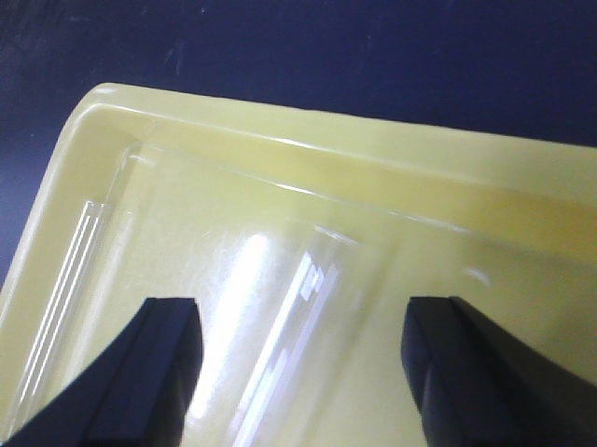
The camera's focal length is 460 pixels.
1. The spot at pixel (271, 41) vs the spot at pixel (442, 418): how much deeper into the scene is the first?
15.5 cm
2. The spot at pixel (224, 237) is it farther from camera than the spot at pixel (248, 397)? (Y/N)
Y
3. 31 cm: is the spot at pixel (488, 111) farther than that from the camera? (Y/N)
N
